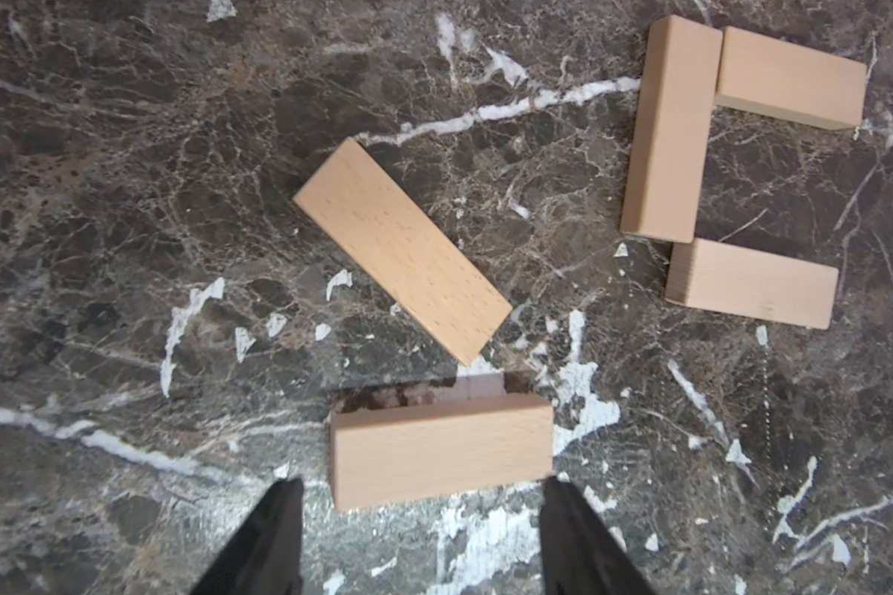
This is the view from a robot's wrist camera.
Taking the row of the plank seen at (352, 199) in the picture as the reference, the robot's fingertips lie below it.
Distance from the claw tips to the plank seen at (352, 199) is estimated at 0.11m.
